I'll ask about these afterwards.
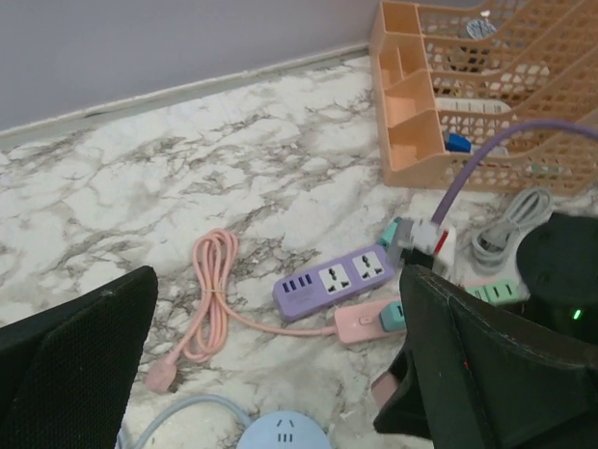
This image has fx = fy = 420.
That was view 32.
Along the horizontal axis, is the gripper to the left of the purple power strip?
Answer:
yes
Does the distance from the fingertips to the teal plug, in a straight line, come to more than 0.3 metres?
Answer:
yes
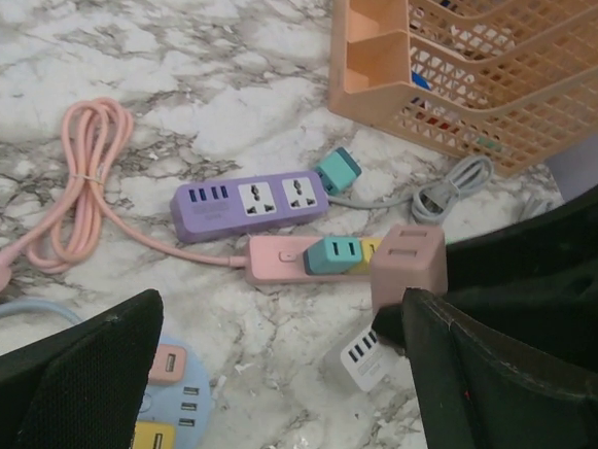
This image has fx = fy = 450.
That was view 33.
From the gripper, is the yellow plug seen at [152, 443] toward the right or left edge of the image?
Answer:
left
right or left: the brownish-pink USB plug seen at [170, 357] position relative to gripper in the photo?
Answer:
left
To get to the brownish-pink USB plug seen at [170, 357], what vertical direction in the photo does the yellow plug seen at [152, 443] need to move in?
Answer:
up
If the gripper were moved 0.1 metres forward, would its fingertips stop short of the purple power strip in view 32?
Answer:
yes
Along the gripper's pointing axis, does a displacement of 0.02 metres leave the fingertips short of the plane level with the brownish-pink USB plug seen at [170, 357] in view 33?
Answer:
yes
